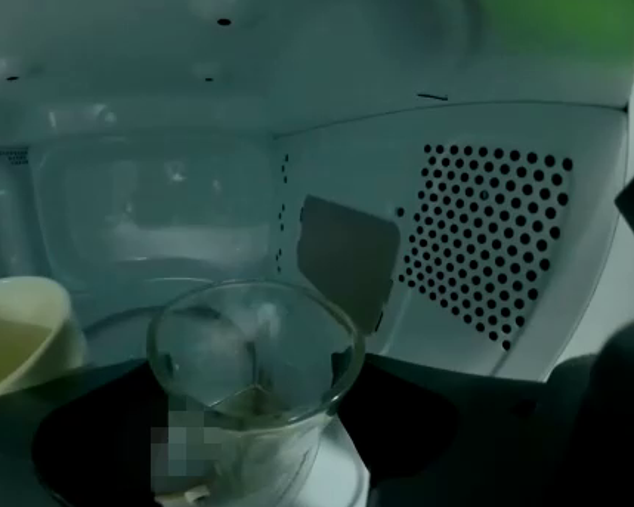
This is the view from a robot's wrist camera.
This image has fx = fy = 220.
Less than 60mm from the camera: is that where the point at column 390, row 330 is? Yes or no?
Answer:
No
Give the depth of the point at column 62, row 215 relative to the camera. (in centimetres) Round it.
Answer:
13cm
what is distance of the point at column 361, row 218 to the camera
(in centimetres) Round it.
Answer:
14cm
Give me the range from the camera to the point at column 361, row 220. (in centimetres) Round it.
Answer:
14cm
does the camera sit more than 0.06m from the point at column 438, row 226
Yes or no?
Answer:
Yes
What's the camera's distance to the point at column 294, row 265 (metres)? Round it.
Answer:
0.22m
